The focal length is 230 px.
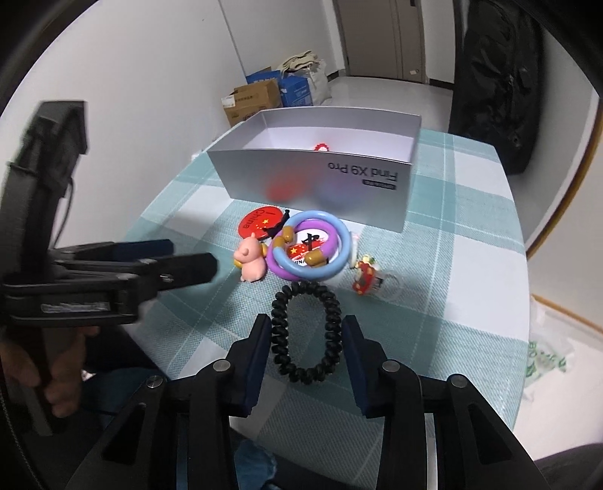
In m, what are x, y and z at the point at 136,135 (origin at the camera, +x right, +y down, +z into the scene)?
(-0.736, -0.539, 0.686)

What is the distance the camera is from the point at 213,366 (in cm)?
7.4

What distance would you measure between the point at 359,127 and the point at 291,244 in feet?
0.466

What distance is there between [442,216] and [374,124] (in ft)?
0.362

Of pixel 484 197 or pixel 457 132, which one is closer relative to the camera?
pixel 484 197

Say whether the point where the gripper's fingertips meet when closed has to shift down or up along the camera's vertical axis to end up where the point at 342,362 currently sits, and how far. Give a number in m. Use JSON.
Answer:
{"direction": "down", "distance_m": 0.023}

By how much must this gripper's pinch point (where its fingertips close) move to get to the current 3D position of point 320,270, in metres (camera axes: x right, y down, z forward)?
(0.007, -0.031, 0.016)

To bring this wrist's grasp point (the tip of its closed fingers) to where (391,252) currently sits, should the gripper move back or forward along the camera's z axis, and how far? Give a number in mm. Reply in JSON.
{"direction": "forward", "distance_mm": 33}

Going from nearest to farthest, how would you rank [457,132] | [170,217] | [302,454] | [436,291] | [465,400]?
[465,400] → [302,454] → [436,291] → [170,217] → [457,132]

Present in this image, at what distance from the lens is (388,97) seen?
4.540ft

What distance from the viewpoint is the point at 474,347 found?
10.9cm

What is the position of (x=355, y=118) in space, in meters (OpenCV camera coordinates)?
(0.048, -0.142, 0.196)

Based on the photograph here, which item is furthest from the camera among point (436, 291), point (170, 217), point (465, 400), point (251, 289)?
point (170, 217)

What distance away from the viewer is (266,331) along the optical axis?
104mm

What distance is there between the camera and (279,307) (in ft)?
0.417

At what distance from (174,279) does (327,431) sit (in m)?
0.119

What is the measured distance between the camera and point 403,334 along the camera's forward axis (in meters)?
0.127

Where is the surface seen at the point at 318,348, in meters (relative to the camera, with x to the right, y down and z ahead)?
(0.006, 0.053, 0.133)

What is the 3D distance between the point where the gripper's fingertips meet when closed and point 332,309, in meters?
0.016

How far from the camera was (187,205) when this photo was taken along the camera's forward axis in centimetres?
25.1

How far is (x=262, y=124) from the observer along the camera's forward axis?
24.1cm

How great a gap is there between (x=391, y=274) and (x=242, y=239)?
0.418 ft

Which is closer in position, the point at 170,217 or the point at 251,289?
the point at 251,289

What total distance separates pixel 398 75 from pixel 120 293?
2641mm

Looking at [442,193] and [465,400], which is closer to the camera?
[465,400]

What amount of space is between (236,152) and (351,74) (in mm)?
2594

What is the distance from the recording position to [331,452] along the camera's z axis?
0.310ft
